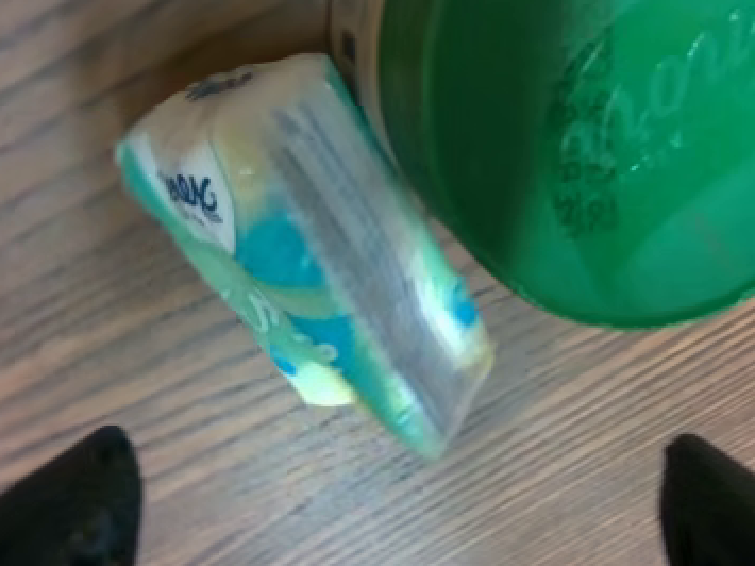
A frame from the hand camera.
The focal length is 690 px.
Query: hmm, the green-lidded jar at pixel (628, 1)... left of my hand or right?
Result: Right, judging by the image.
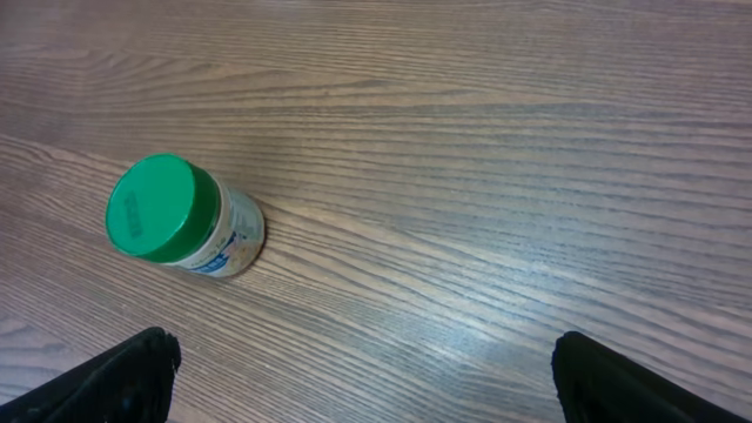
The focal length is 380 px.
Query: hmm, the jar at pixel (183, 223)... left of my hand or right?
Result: Left, judging by the image.
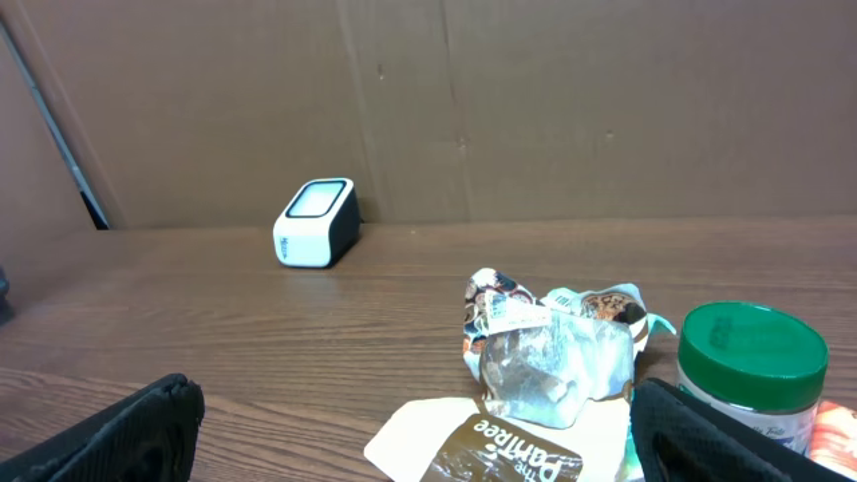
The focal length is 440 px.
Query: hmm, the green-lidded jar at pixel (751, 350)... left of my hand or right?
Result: Right, judging by the image.
